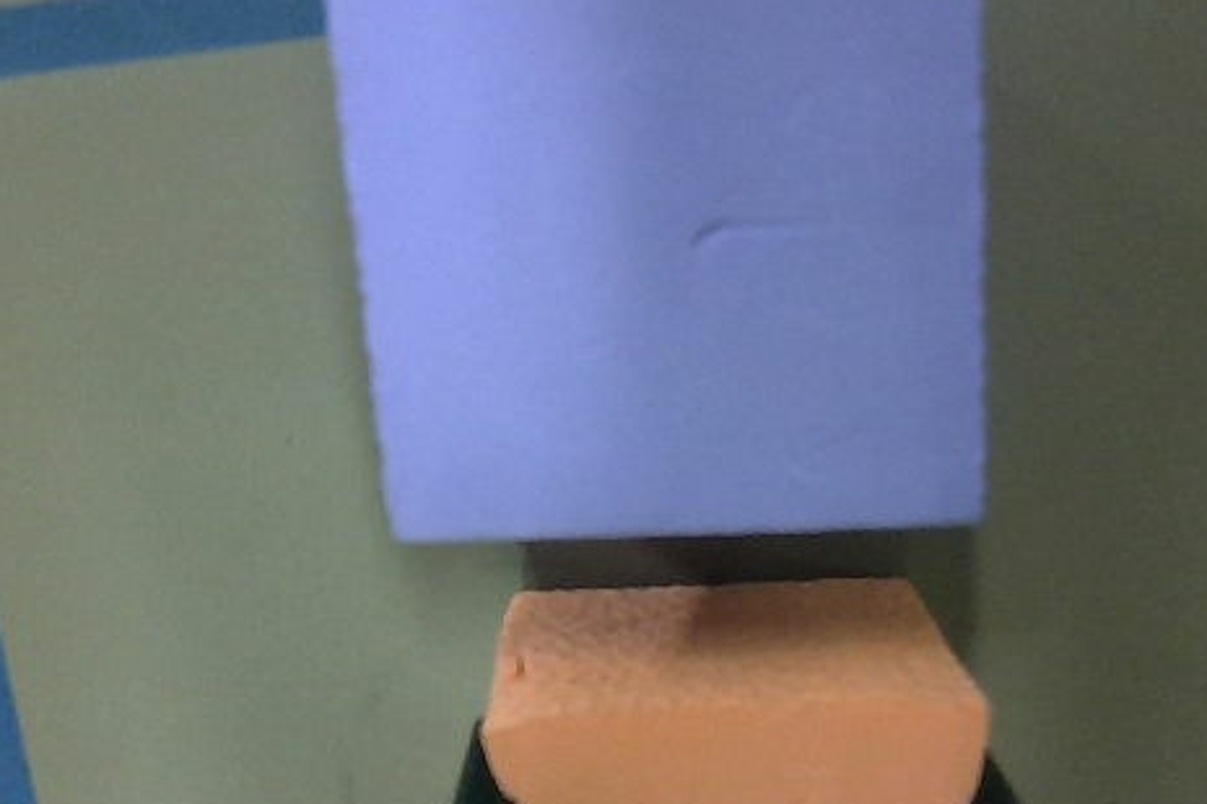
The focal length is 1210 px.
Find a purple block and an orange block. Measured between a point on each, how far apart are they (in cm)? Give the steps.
Purple block: pixel (660, 146), depth ~ 11.6 cm
Orange block: pixel (735, 763), depth ~ 13.4 cm
Offset across the image ~ 6.4 cm
Depth offset = 13.4 - 11.6 = 1.8 cm
Distance = sqrt(offset across the image**2 + depth offset**2) = sqrt(6.4**2 + 1.8**2) = 6.6 cm
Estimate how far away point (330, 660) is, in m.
0.194
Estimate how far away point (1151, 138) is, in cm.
16.8
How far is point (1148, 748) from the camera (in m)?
0.188
